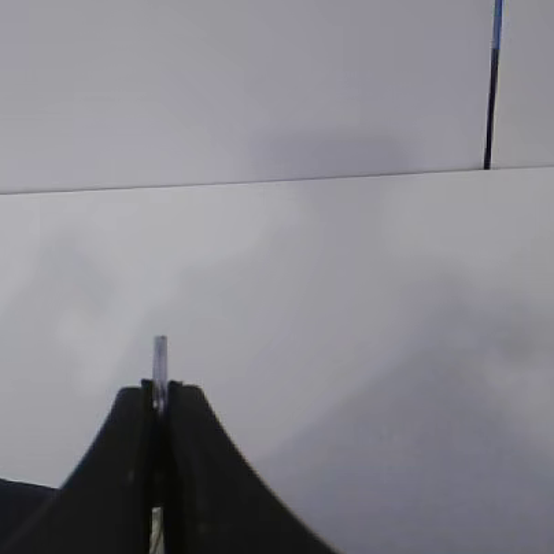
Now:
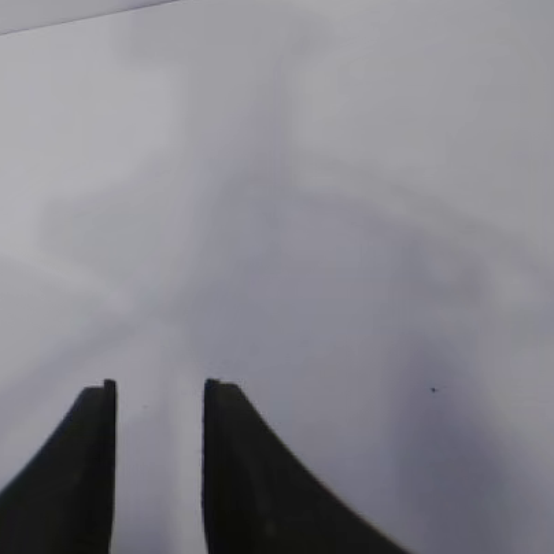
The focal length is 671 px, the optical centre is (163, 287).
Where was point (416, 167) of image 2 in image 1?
out of view
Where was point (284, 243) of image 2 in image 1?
[543, 375]
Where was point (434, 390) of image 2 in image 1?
out of view
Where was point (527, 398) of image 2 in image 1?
out of view
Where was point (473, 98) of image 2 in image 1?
out of view
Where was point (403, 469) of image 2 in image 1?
out of view
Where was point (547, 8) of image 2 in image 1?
out of view
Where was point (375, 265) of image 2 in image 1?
out of view
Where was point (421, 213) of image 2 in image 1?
out of view
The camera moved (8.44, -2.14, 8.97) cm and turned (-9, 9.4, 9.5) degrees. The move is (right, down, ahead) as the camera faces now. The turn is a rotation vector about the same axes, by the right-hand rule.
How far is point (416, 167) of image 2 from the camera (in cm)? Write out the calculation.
Match in image 1: out of view, so can't triangulate
Depth by eye: about 28.6 cm
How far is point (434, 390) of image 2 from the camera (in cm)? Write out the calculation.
Match in image 1: out of view, so can't triangulate
Depth by eye: about 25.0 cm
